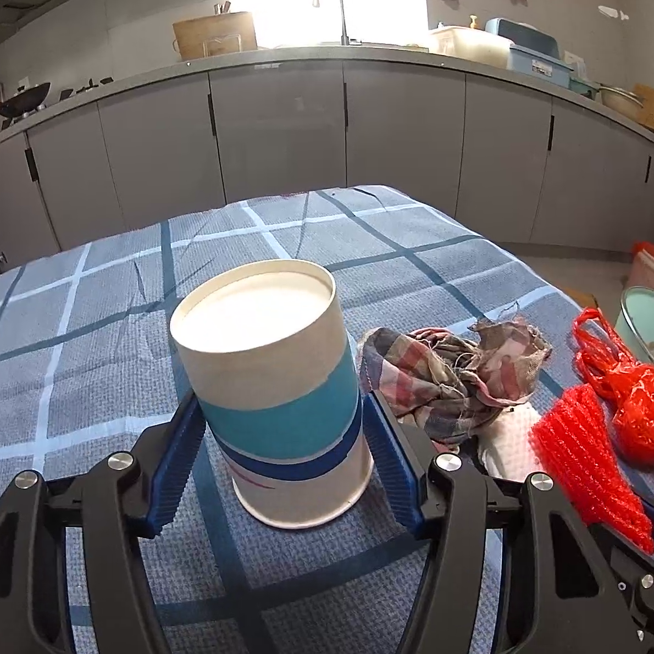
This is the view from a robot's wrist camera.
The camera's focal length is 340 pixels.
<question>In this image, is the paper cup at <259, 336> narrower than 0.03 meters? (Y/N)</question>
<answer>N</answer>
